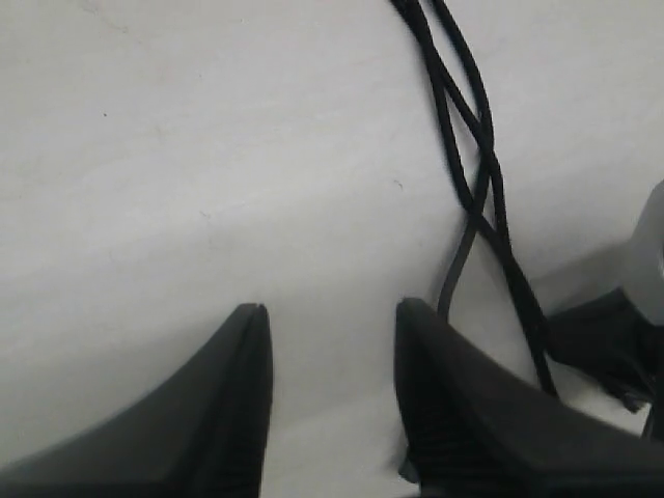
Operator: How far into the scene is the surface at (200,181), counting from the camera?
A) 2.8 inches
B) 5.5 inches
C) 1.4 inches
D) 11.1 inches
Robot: D)
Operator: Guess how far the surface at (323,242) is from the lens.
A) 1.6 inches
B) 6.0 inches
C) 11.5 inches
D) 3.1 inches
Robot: C)
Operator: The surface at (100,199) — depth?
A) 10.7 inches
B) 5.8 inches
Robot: A)
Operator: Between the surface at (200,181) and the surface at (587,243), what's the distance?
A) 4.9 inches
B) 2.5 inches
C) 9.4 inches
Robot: C)
